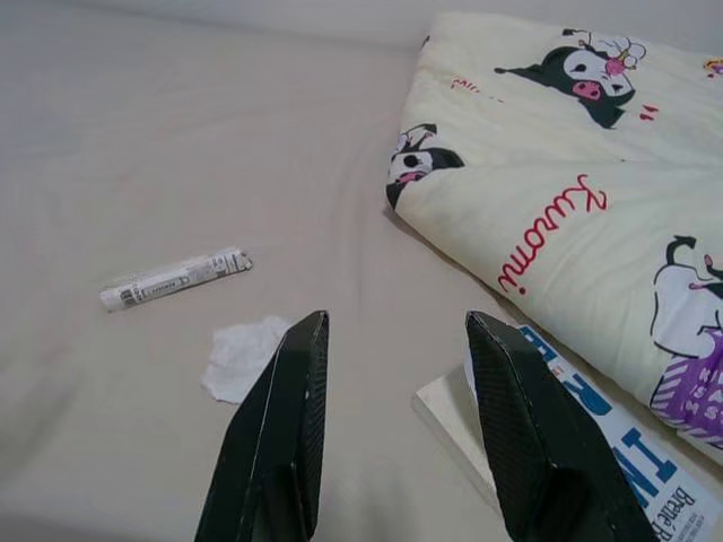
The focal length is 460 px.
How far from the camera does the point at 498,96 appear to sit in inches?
27.25

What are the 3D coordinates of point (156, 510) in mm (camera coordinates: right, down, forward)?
(-157, 184, 347)

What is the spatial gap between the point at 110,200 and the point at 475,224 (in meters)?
0.44

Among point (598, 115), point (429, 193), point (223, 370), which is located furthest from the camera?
point (598, 115)

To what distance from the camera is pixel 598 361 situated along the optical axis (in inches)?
16.01

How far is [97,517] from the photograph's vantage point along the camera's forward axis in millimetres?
347

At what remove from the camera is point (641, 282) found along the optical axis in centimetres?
40.1

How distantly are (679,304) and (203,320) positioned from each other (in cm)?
42.9

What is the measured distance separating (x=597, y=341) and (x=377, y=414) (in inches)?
7.94

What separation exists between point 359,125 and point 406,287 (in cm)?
33.0

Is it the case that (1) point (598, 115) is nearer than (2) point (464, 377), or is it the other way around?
(2) point (464, 377)

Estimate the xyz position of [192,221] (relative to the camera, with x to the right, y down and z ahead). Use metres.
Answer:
(-0.203, -0.055, 0.544)

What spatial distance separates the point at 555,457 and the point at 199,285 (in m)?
0.46

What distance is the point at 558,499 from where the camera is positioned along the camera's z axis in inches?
2.69

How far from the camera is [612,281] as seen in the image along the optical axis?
40.7 centimetres

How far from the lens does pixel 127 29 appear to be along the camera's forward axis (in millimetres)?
895

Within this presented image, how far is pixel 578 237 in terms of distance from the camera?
1.429 ft

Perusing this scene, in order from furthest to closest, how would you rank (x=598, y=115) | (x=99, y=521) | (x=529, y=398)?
1. (x=598, y=115)
2. (x=99, y=521)
3. (x=529, y=398)

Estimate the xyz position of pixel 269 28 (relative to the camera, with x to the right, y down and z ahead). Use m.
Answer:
(-0.190, -0.481, 0.917)

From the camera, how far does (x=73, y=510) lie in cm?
34.9

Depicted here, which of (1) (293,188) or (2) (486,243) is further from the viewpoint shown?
(1) (293,188)

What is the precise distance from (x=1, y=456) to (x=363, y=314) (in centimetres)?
32.3

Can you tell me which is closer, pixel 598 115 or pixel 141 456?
pixel 141 456
